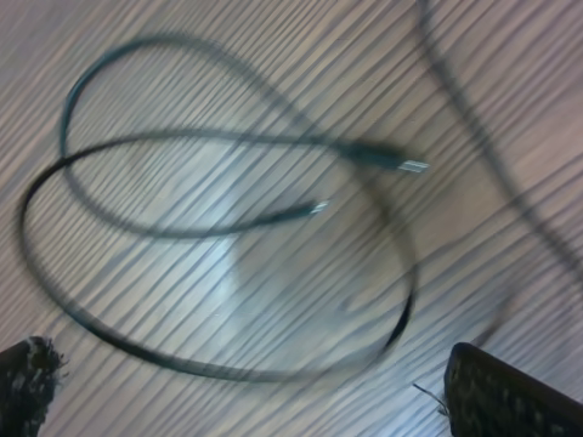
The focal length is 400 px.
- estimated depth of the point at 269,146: 9.2 in
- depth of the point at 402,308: 9.4 in
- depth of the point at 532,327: 9.4 in
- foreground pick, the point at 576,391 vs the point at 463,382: the point at 463,382
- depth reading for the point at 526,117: 9.0 in
